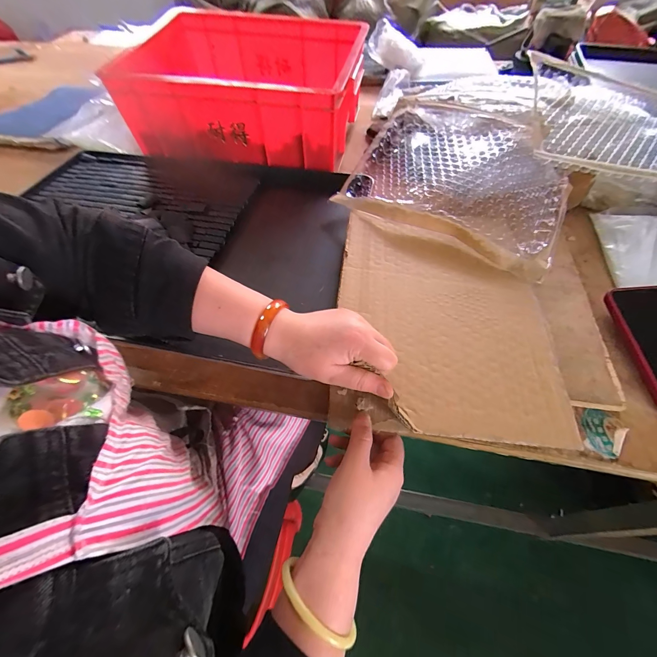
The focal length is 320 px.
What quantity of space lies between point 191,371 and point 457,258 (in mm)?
375

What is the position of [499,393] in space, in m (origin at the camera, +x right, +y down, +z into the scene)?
(0.171, 0.065, 0.314)

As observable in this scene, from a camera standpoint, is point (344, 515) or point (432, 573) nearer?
point (344, 515)

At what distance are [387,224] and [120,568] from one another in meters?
0.452

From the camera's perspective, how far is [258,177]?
58.3cm

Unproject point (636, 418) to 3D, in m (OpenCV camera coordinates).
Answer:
(0.328, 0.095, 0.335)

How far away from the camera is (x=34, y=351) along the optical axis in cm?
19.7

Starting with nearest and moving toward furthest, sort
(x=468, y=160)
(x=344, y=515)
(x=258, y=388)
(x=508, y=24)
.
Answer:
(x=344, y=515)
(x=258, y=388)
(x=468, y=160)
(x=508, y=24)

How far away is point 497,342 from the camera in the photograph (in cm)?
34.9

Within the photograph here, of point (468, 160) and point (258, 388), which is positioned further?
point (468, 160)

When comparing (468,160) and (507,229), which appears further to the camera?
(468,160)

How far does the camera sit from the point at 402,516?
0.877 m

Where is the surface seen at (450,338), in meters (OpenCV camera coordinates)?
(0.137, 0.011, 0.353)

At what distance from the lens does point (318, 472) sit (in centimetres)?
87.6

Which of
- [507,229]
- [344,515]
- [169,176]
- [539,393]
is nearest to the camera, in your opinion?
[344,515]

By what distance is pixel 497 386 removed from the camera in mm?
320

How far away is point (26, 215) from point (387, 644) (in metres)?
0.999

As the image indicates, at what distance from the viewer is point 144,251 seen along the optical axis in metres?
0.287

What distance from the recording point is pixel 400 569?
801mm

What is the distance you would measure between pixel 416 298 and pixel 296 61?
643 millimetres

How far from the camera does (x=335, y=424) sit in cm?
33.1

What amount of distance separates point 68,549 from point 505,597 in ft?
3.268

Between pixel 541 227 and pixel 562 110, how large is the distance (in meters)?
0.235
